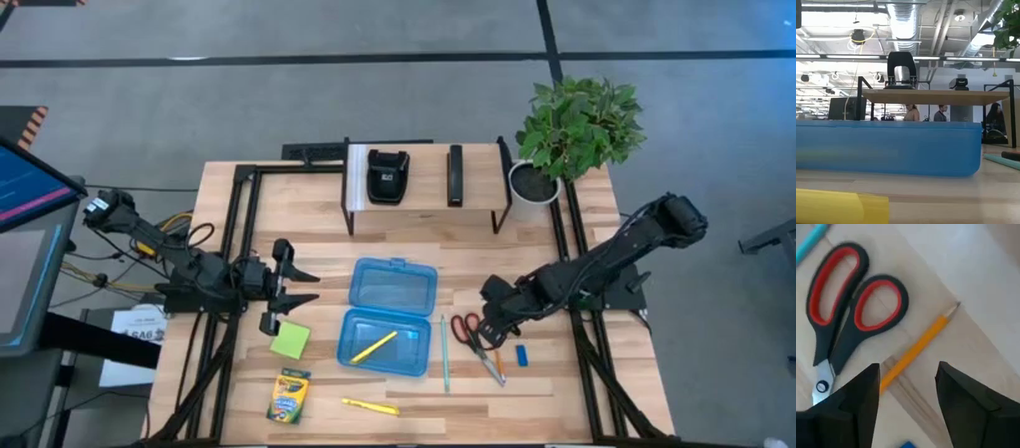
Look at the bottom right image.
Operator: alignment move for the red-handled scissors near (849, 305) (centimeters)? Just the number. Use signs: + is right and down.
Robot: [-4.0, -2.4]
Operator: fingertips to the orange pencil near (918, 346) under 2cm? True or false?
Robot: false
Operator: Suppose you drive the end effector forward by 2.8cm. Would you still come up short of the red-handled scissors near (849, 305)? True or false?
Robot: true
